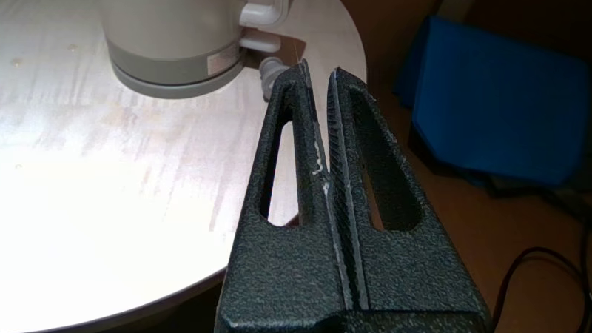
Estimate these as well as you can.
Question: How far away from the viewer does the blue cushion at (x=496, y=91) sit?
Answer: 29.7in

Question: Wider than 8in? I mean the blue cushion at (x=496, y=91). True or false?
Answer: true

